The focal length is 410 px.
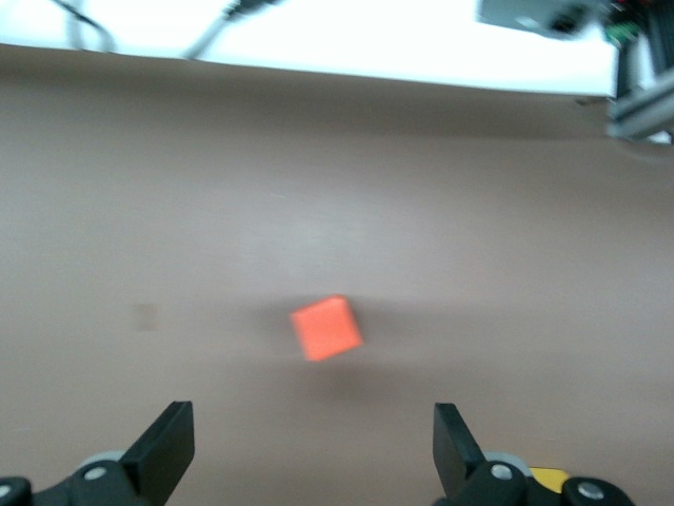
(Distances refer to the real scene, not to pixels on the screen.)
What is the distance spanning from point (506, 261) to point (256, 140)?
302 millimetres

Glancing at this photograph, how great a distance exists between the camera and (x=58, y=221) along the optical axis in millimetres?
441

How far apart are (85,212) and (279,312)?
0.781 ft

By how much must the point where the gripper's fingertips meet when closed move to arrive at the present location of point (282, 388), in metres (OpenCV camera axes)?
(-0.052, 0.080, 0.278)

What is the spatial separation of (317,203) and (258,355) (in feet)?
0.579

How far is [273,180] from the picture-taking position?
1.454 ft

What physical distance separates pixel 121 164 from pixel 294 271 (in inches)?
8.71

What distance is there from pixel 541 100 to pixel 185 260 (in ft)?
1.402

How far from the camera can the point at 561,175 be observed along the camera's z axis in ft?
1.462

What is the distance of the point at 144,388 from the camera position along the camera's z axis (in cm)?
44.1

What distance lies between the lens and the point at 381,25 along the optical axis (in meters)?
0.442

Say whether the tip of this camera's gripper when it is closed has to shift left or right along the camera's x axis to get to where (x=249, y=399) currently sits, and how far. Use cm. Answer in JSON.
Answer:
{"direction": "left", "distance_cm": 8.9}

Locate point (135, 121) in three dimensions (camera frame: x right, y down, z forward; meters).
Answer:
(-0.223, -0.148, 0.442)

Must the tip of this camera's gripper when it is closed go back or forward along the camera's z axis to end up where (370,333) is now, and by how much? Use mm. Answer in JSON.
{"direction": "forward", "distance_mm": 279}

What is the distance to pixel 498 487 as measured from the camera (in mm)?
98

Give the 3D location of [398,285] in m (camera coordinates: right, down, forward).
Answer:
(0.063, 0.030, 0.443)

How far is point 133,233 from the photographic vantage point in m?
0.442

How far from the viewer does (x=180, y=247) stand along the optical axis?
1.450 feet

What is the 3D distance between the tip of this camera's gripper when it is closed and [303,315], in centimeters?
24.0

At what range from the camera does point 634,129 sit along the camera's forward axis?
1.375 ft

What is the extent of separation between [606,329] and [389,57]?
0.382 meters

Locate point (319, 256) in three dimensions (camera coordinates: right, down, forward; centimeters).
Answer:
(-2.2, -0.1, 44.3)
